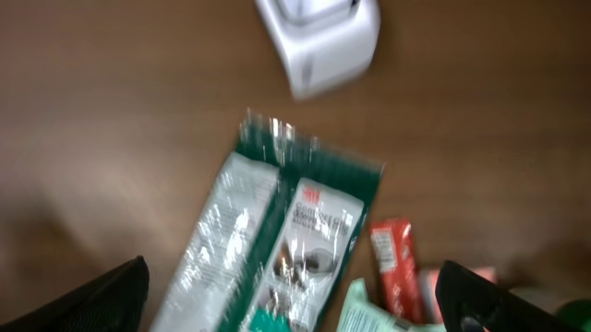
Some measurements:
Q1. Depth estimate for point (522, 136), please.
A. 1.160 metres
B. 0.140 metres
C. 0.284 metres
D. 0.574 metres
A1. C. 0.284 metres

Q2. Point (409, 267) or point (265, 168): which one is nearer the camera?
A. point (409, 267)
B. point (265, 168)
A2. A. point (409, 267)

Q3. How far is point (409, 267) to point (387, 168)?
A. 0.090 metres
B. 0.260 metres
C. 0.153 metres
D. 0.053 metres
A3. A. 0.090 metres

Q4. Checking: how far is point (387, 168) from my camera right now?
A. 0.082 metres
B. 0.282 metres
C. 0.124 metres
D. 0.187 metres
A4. B. 0.282 metres

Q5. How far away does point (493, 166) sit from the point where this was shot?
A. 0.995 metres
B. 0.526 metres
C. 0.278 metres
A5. C. 0.278 metres

